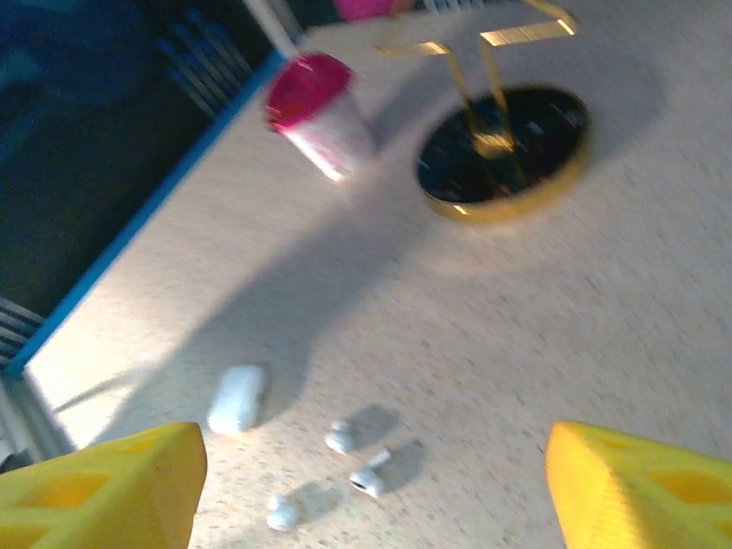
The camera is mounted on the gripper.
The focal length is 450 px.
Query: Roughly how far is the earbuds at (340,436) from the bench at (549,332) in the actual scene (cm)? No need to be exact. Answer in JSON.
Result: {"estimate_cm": 17}
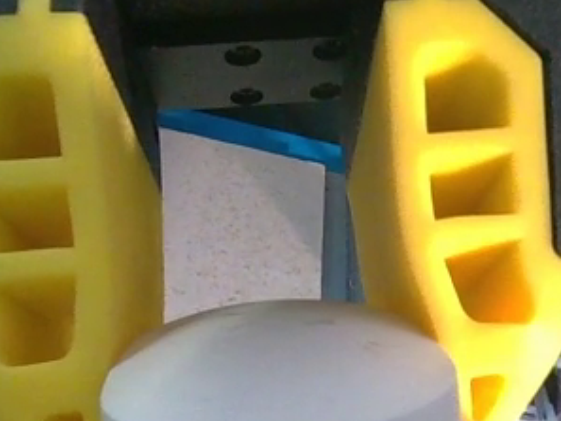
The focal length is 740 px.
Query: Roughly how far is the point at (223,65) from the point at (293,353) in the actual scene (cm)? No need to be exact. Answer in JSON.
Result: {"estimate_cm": 7}
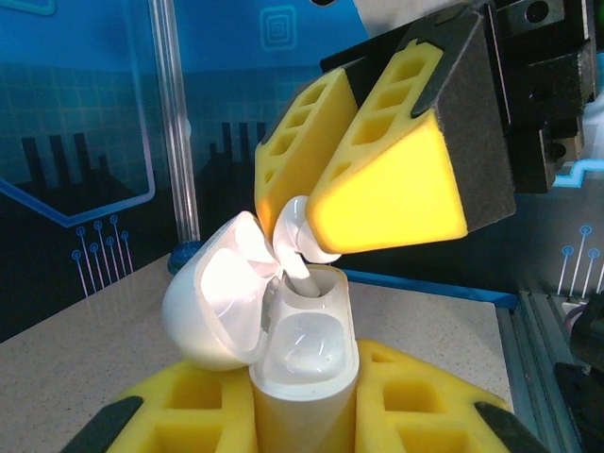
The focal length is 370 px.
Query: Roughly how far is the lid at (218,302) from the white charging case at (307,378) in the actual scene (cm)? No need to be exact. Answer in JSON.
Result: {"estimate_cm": 2}
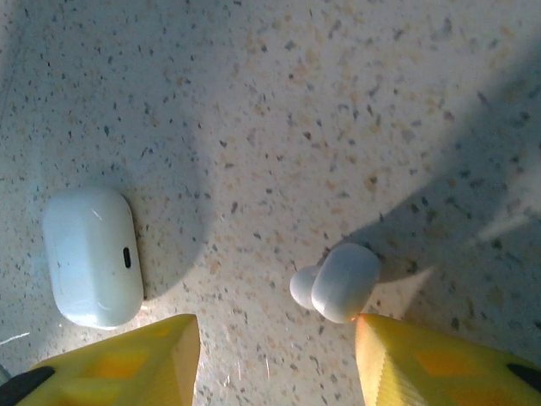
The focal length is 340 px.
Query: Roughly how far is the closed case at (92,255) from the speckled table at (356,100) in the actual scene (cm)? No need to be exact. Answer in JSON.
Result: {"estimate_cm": 11}
